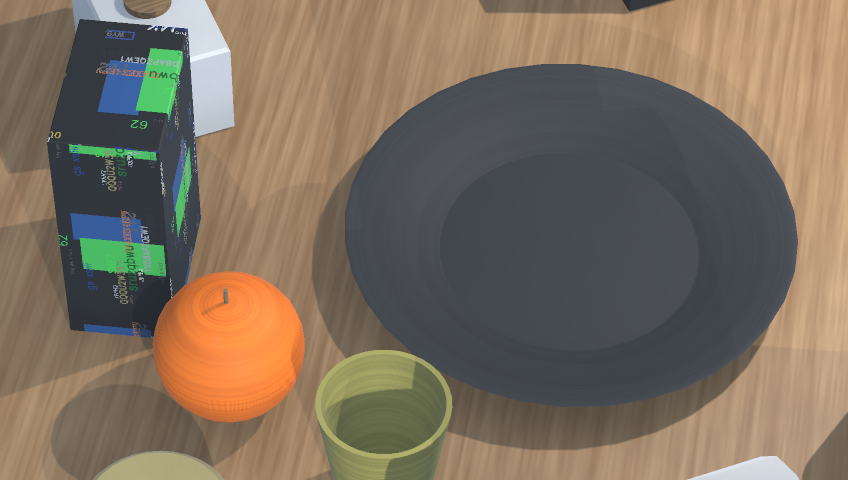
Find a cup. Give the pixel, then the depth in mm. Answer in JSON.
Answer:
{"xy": [383, 416], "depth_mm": 1591}

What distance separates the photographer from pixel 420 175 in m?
1.734

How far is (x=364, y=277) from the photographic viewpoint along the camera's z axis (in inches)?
65.69

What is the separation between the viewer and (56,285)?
1691mm

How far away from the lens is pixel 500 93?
176.9cm

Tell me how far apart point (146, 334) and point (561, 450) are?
0.811ft

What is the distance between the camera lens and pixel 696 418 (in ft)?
5.361

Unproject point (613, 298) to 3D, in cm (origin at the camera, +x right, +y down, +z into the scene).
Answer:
(10.9, 3.4, 168.5)

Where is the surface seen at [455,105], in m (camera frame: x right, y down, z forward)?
(0.019, -0.081, 1.761)

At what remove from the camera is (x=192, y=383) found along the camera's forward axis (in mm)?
1581

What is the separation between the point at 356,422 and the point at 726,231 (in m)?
0.269

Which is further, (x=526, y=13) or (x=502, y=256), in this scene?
(x=526, y=13)

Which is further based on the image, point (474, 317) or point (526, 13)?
point (526, 13)

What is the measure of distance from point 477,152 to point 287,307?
0.675ft

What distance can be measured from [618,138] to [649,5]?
0.123 m

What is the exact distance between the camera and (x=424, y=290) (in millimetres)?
1680

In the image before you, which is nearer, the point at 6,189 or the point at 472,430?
the point at 472,430

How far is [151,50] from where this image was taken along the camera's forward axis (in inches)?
62.68
